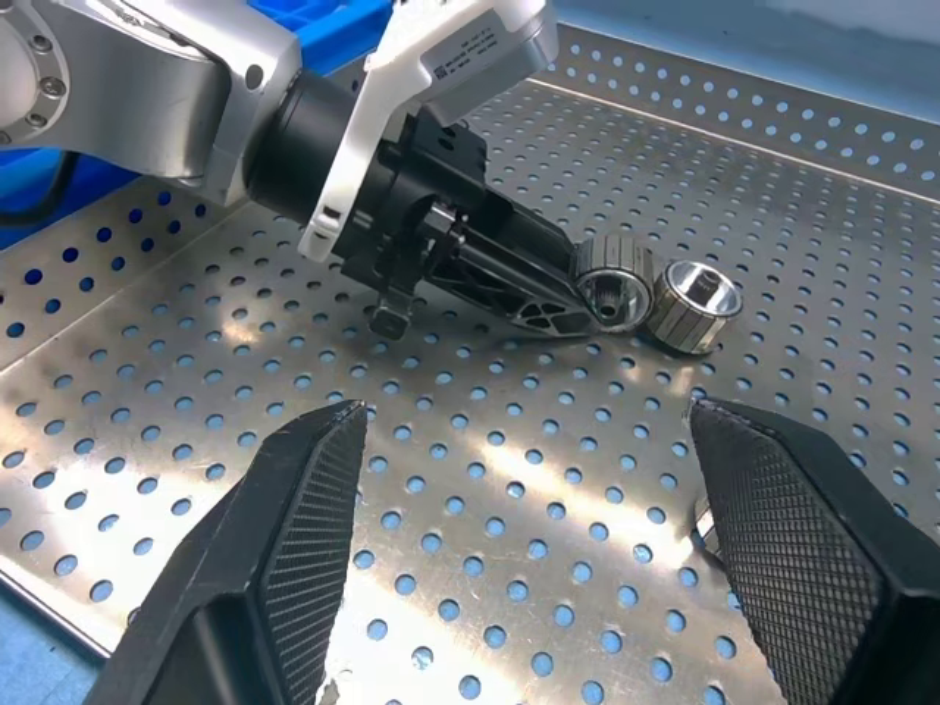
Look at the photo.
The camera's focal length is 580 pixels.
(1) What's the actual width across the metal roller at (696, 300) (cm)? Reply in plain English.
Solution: 3.2 centimeters, roughly.
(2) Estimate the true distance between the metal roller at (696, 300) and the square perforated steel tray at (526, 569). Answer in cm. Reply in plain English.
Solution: I get 13.2 centimeters.
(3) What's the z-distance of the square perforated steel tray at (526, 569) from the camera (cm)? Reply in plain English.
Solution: The camera is 18.5 centimeters from the square perforated steel tray at (526, 569).
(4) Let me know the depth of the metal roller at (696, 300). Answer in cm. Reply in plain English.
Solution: Somewhere near 24.2 centimeters.
